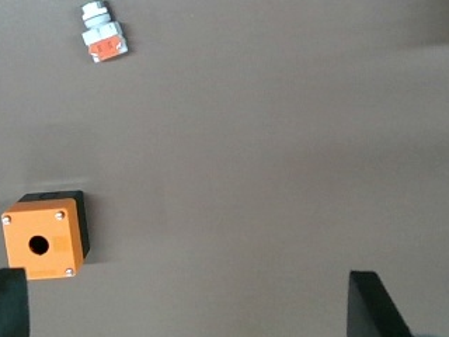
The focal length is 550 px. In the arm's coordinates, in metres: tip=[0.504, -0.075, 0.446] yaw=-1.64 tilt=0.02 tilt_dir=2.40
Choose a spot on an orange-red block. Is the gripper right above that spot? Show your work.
Orange-red block: pixel (103, 32)
Where the gripper would land: (218, 109)
Error right in the image ≈ -0.120 m
Error up in the image ≈ 0.088 m
Image right, in the arm's axes = (cos(yaw), sin(yaw)) = (cos(-1.64), sin(-1.64)) = (-0.069, -0.998)
Image up, in the arm's axes = (-sin(yaw), cos(yaw)) = (0.998, -0.069)
Move = error right · image right + error up · image up = -0.120 · (-0.069, -0.998) + 0.088 · (0.998, -0.069) = (0.096, 0.114) m
Target = tip + move = (0.504, -0.075) + (0.096, 0.114) = (0.600, 0.039) m
Distance to move = √(0.096² + 0.114²) = 0.149 m
Lined up (within 0.02 m)? 0.149 ≥ 0.02, so no
